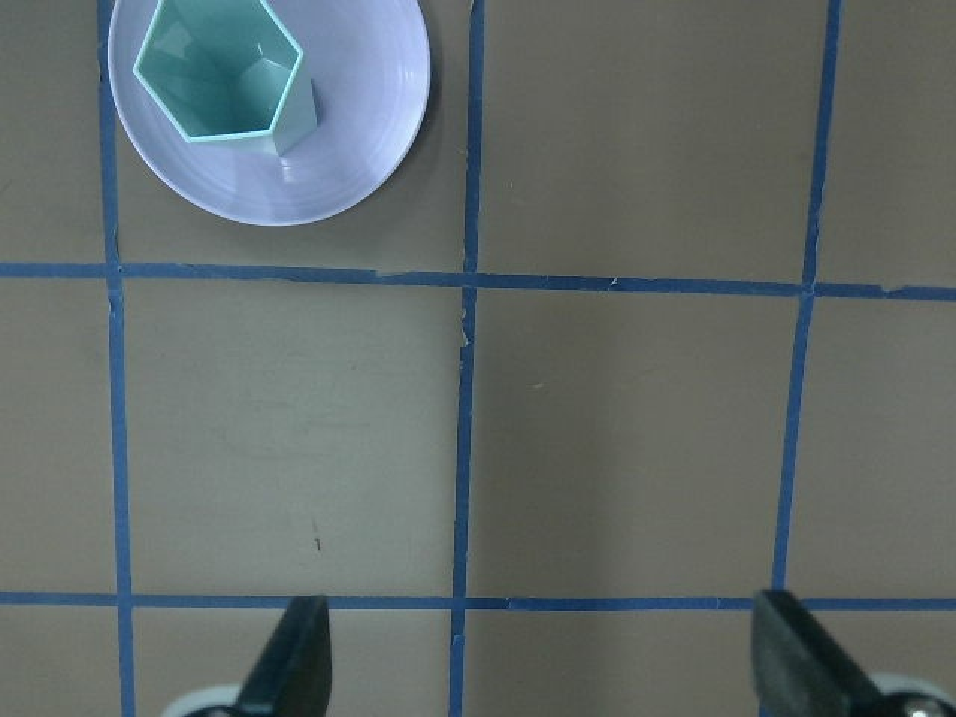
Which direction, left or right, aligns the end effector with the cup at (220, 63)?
left
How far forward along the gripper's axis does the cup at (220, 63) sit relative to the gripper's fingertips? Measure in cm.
roughly 29.2 centimeters
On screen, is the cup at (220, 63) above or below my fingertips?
above
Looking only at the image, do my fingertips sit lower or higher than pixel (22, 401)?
lower
